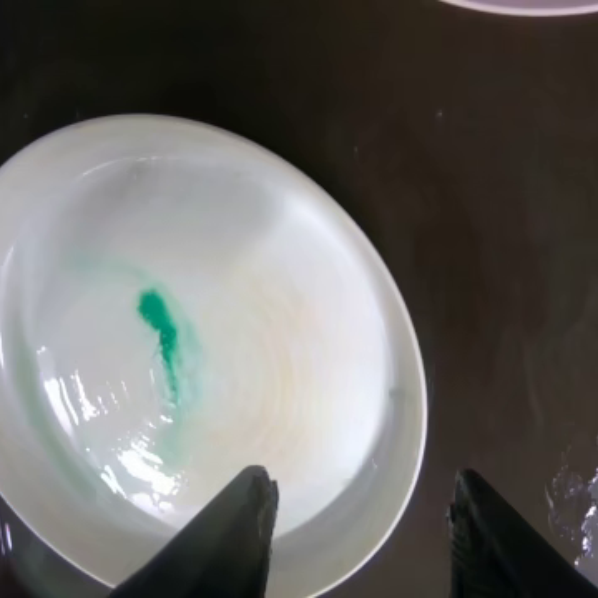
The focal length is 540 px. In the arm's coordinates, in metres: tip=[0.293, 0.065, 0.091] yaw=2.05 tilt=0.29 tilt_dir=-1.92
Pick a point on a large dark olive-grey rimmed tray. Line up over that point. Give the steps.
Large dark olive-grey rimmed tray: pixel (562, 249)
Spot straight below the gripper: (411, 344)
Gap right in the image ≈ 0.047 m
Gap up in the image ≈ 0.032 m
Image right, in the arm's axes = (cos(yaw), sin(yaw)) = (cos(2.05), sin(2.05)) = (-0.461, 0.887)
Image up, in the arm's axes = (-sin(yaw), cos(yaw)) = (-0.887, -0.461)
Move = gap right × image right + gap up × image up = 0.047 × (-0.461, 0.887) + 0.032 × (-0.887, -0.461) = (-0.050, 0.027) m
Target = tip + move = (0.293, 0.065) + (-0.050, 0.027) = (0.243, 0.092) m
Distance to move = √((-0.050)² + 0.027²) = 0.057 m
Lined up to begin with (within 0.02 m)? 0.057 ≥ 0.02, so no
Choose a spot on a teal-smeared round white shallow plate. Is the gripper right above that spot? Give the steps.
Teal-smeared round white shallow plate: pixel (211, 382)
Spot straight below the gripper: (411, 344)
Gap right in the image ≈ -0.075 m
Gap up in the image ≈ -0.022 m
Image right, in the arm's axes = (cos(yaw), sin(yaw)) = (cos(2.05), sin(2.05)) = (-0.461, 0.887)
Image up, in the arm's axes = (-sin(yaw), cos(yaw)) = (-0.887, -0.461)
Move = gap right × image right + gap up × image up = -0.075 × (-0.461, 0.887) + (-0.022) × (-0.887, -0.461) = (0.054, -0.056) m
Target = tip + move = (0.293, 0.065) + (0.054, -0.056) = (0.347, 0.009) m
Distance to move = √(0.054² + (-0.056)²) = 0.078 m
Lined up (within 0.02 m)? 0.078 ≥ 0.02, so no
